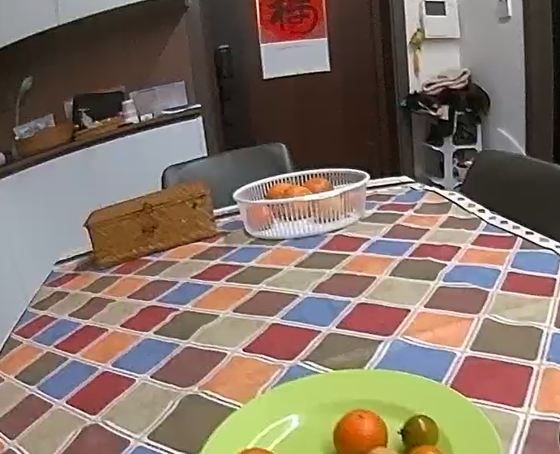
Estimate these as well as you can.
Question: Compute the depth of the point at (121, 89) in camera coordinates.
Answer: approx. 209.9 centimetres

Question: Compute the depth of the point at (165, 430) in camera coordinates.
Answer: approx. 41.3 centimetres

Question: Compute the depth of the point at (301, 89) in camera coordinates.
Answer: approx. 245.0 centimetres

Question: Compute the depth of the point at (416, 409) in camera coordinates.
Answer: approx. 35.6 centimetres

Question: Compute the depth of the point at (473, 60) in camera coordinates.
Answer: approx. 220.2 centimetres

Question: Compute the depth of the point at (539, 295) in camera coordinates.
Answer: approx. 53.8 centimetres

